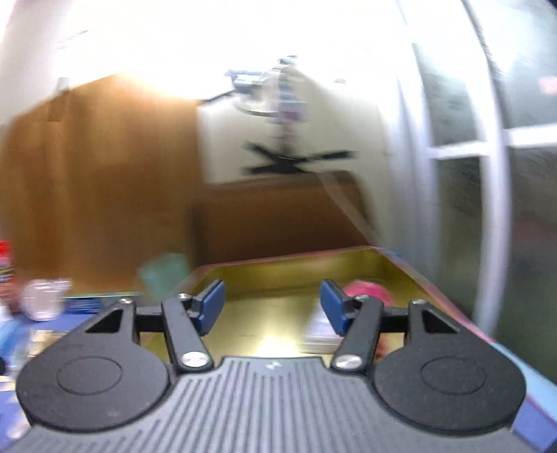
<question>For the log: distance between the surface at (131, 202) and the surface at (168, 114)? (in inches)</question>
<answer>8 inches.</answer>
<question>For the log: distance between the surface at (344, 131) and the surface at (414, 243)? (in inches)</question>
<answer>12 inches.</answer>
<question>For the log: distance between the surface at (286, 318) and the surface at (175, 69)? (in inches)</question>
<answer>22 inches.</answer>
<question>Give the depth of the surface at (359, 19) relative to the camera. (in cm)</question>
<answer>52 centimeters.</answer>
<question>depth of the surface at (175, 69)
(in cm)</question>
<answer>48 centimeters.</answer>
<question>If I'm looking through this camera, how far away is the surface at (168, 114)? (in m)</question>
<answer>0.49 meters.</answer>
